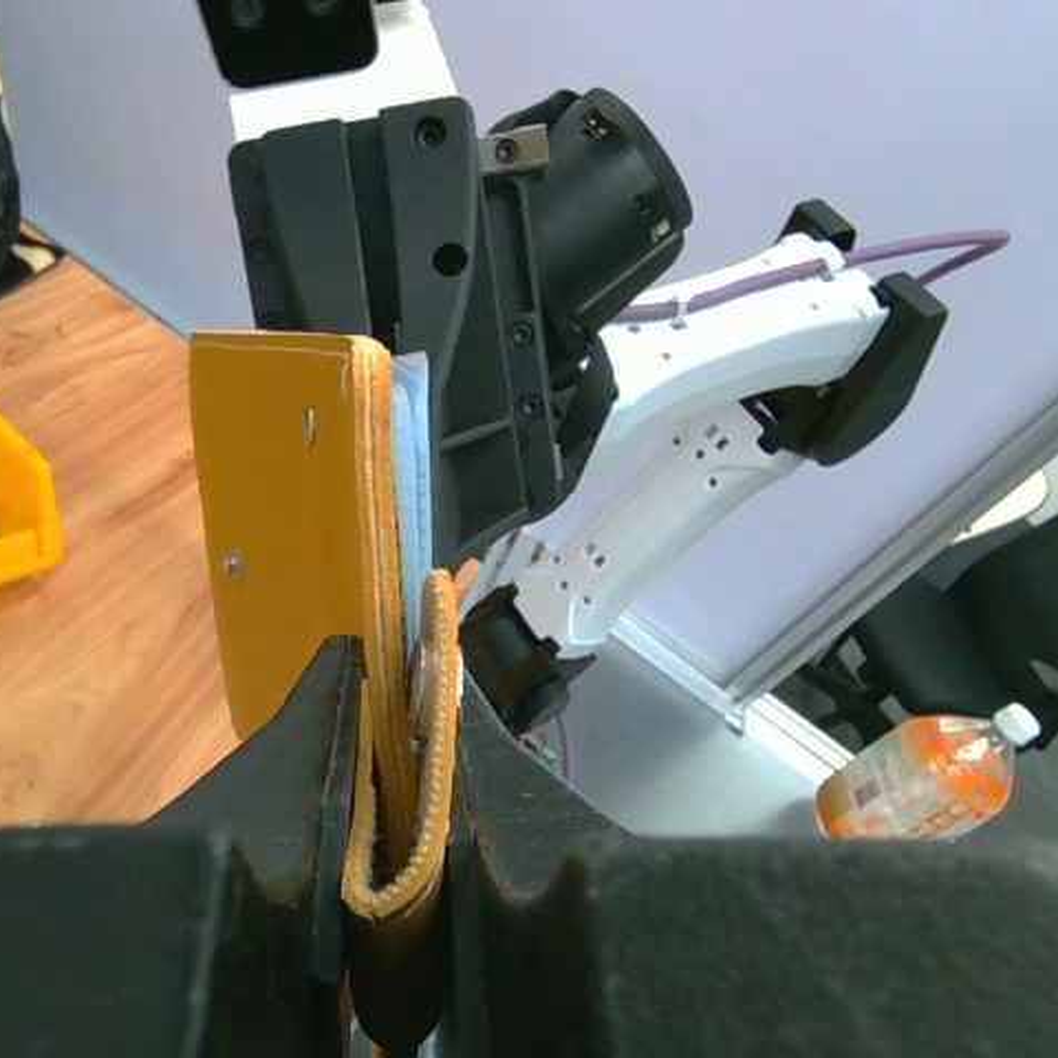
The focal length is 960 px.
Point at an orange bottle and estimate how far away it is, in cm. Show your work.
Position in the image: (924, 783)
Endpoints: (817, 794), (1013, 767)
Size in pixels = √((1013 - 817)² + (794 - 767)²) = 198 px
Real size ≈ 16.7 cm
Distance = focal length · real size / size in pixels = 960 · 16.7 / 198 = 81.0 cm
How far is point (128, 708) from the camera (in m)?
0.61
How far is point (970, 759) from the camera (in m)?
0.81
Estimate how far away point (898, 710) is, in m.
2.48
